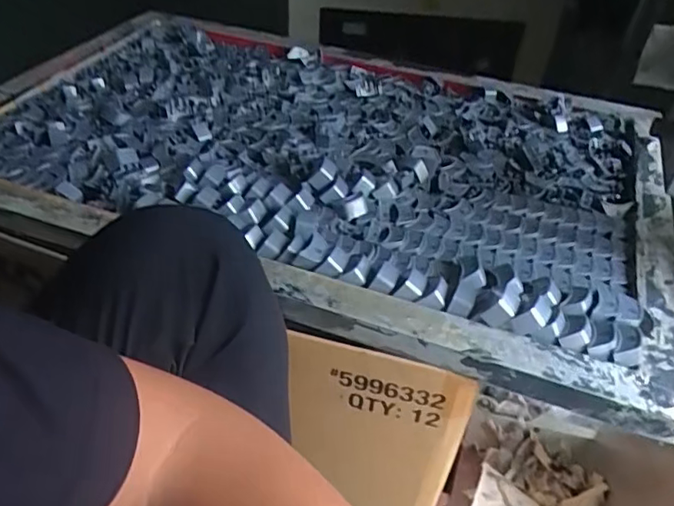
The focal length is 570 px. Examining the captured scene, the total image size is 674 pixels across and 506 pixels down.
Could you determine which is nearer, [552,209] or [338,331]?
[338,331]

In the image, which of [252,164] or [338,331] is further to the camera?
[252,164]

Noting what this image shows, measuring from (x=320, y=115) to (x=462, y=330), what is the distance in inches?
16.42

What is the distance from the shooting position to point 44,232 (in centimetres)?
58.6

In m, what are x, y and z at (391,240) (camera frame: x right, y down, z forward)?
(0.059, -0.013, 0.616)

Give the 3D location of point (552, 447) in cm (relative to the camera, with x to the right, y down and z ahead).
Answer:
(38.8, 34.8, 100.9)

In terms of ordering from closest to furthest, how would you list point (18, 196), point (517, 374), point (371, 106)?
point (517, 374) → point (18, 196) → point (371, 106)

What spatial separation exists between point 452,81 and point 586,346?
24.10 inches

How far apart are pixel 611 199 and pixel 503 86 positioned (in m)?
0.341

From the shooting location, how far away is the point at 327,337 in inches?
20.75

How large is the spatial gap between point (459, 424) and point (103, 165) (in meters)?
0.484

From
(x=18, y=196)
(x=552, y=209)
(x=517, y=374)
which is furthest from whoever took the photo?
(x=552, y=209)

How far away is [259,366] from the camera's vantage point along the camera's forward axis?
1.096 ft

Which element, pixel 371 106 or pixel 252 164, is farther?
pixel 371 106

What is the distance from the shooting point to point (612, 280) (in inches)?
22.58

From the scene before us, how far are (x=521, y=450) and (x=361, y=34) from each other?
4.670 feet

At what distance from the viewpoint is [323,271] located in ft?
1.798

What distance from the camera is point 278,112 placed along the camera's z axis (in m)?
0.811

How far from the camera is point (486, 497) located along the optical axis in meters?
0.914

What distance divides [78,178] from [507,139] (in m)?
0.554

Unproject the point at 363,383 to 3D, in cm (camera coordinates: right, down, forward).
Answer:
(2.6, 12.5, 54.2)

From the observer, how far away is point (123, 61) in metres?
0.861

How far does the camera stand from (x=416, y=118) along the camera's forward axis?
2.752ft
